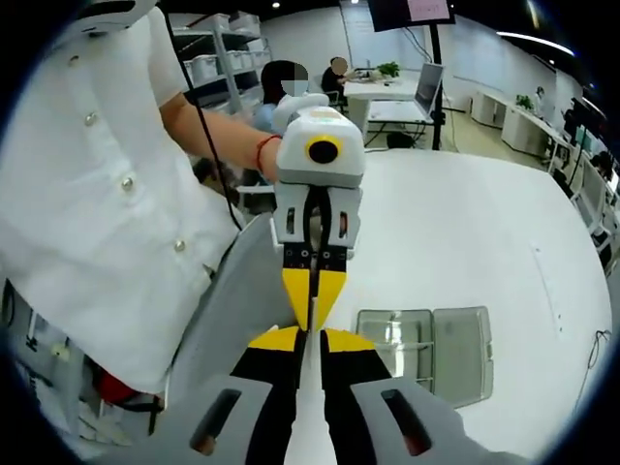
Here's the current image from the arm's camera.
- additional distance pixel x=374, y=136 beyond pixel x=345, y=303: 77.6 in
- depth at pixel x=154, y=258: 5.9 in
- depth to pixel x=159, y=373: 5.6 in
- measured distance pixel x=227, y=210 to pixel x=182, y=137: 6.0 in
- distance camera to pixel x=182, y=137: 10.1 in
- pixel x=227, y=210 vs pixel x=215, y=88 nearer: pixel x=227, y=210
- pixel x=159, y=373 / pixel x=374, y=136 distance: 109.7 in
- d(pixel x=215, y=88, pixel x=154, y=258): 101.6 in
